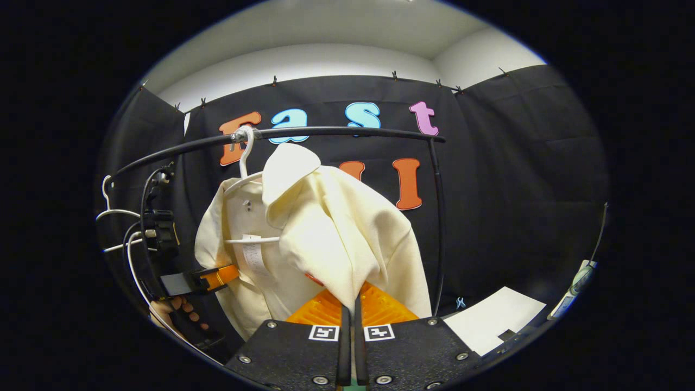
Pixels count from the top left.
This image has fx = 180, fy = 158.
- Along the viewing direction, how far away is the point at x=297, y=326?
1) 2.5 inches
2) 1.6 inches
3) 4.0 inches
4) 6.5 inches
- 1) 2.5 inches
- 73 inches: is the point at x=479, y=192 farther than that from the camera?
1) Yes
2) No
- 2) No
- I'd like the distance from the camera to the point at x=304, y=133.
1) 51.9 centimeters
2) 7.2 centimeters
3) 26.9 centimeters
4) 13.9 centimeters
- 3) 26.9 centimeters
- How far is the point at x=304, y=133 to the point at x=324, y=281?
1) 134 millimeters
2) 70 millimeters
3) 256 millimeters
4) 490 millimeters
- 3) 256 millimeters
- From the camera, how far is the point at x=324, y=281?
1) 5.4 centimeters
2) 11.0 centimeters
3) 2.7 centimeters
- 2) 11.0 centimeters
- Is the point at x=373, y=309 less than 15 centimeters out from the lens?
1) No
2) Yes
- 2) Yes
